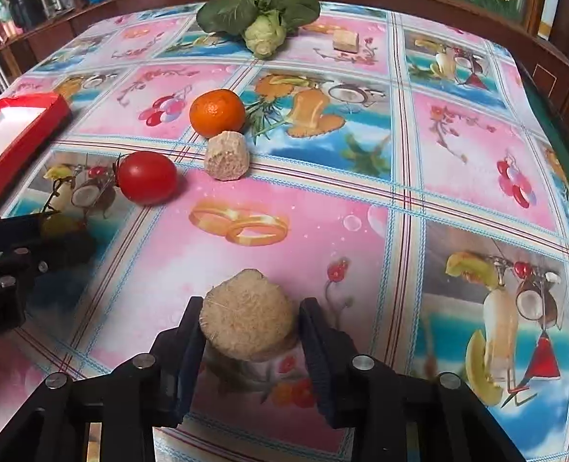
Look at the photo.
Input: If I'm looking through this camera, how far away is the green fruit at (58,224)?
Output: 5.3 inches.
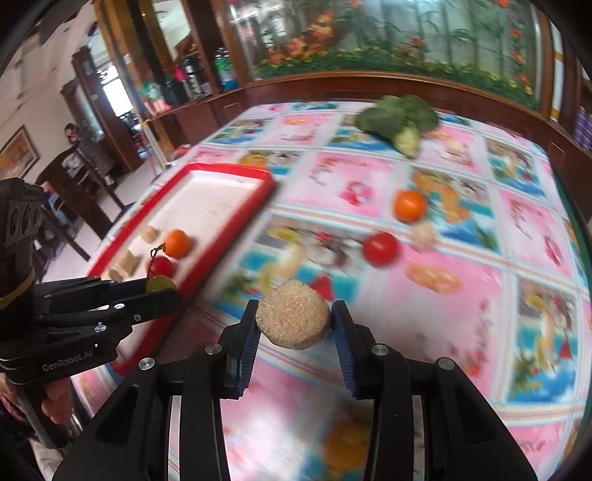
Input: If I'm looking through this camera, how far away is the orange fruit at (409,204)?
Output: 7.7 inches.
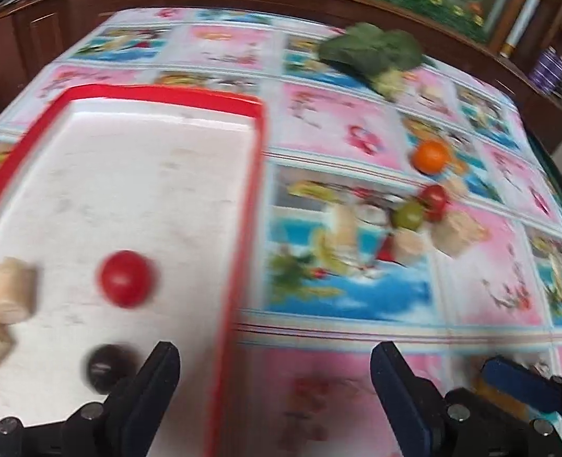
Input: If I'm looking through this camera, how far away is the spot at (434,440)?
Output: 2.4 inches.
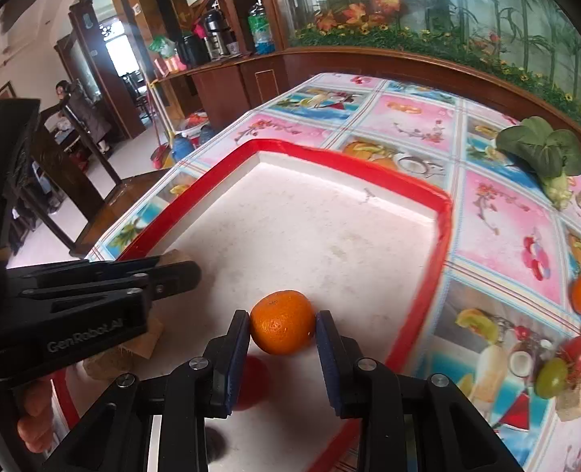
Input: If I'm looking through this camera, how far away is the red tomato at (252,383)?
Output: 4.6 inches.
